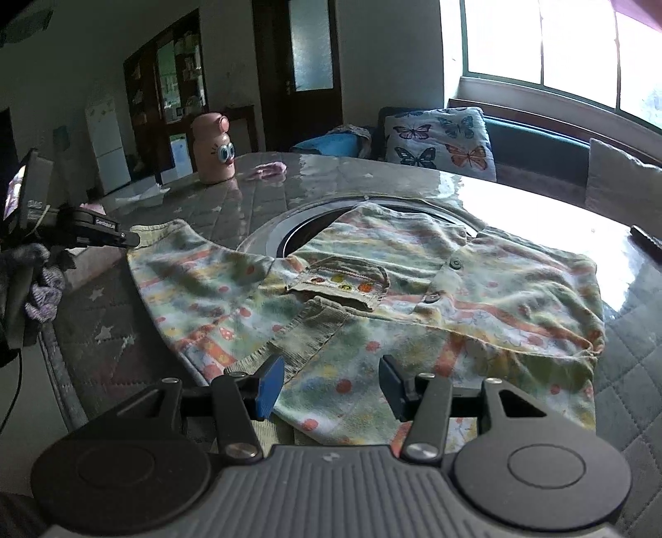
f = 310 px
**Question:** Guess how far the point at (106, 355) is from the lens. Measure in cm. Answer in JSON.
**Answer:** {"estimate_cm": 22.1}

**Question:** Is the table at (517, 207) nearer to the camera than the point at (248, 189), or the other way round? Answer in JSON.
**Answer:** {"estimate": "table at (517, 207)"}

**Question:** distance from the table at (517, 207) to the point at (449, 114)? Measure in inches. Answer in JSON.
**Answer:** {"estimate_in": 54.3}

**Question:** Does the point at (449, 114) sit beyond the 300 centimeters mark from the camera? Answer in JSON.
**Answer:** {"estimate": false}

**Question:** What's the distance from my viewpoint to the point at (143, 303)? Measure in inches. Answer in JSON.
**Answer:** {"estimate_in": 11.0}

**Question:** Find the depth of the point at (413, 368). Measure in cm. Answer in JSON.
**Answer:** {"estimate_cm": 17.9}

